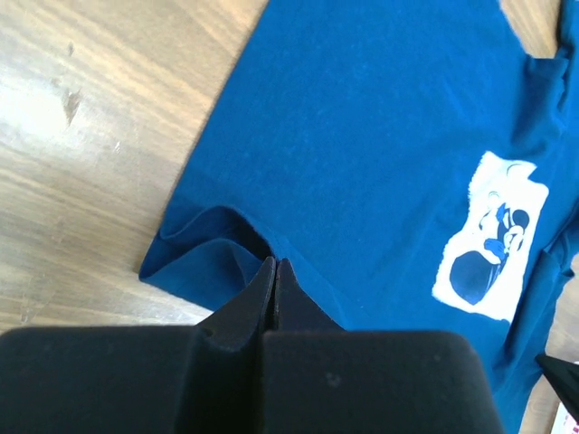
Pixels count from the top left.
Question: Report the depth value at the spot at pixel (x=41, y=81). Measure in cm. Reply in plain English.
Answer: The camera is separated from the spot at pixel (x=41, y=81) by 15.8 cm.

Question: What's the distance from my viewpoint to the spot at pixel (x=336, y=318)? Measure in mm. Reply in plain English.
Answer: The distance from the camera to the spot at pixel (x=336, y=318) is 268 mm.

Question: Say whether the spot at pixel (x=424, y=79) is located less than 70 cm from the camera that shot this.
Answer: yes

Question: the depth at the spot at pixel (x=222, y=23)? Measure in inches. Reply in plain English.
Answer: The spot at pixel (x=222, y=23) appears at a camera distance of 7.9 in.

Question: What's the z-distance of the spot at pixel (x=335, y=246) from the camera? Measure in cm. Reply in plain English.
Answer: Seen from the camera, the spot at pixel (x=335, y=246) lies at a depth of 26.7 cm.

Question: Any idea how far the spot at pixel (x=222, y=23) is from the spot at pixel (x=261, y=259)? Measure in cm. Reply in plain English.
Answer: Measured point to point, the spot at pixel (x=222, y=23) and the spot at pixel (x=261, y=259) are 13.9 cm apart.

